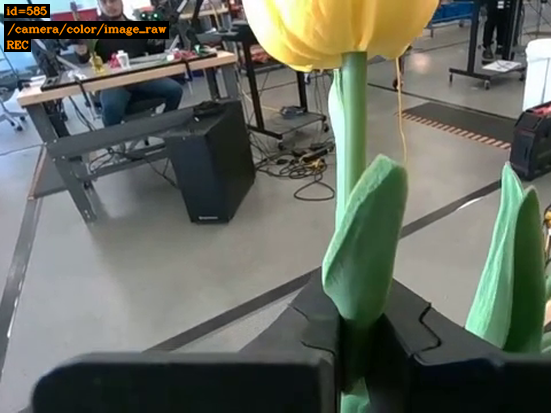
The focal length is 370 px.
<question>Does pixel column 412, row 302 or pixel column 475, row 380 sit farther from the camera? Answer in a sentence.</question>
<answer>Pixel column 412, row 302 sits farther back.</answer>
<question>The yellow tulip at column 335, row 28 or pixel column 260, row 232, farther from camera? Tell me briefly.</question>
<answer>Pixel column 260, row 232, by depth.</answer>
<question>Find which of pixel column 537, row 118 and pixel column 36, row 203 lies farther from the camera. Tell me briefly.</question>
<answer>Pixel column 36, row 203, by depth.</answer>
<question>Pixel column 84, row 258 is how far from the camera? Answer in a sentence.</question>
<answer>It's about 2.16 m away.</answer>
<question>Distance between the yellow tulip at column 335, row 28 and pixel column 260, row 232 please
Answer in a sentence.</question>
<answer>It's about 2.02 m.</answer>
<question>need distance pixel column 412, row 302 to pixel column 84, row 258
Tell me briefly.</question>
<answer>Just about 2.37 m.</answer>
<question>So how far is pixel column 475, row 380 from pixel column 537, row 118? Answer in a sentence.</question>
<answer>It comes to 2.39 m.</answer>
